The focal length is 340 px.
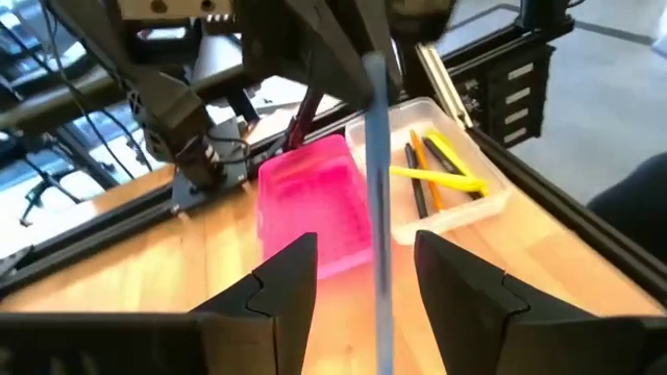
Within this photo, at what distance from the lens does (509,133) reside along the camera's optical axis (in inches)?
23.86

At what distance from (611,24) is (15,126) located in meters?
2.393

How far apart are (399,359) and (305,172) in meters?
0.279

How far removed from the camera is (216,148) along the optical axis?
56.9 cm

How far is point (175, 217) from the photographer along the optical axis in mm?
537

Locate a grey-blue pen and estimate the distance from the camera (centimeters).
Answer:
(377, 208), 14.1 centimeters

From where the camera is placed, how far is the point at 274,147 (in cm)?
51.2

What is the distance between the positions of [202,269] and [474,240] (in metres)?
0.334

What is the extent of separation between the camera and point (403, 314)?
12.44 inches

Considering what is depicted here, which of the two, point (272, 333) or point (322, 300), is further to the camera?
point (322, 300)

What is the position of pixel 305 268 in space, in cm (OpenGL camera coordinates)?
(-0.8, -1.9, -8.5)

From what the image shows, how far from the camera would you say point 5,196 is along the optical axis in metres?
2.408

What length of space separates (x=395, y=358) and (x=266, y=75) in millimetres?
250

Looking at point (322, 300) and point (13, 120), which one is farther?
point (13, 120)

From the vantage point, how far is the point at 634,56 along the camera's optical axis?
1489 mm

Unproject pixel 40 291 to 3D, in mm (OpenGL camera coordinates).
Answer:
(-449, -151, -506)

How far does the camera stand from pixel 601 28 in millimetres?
1714
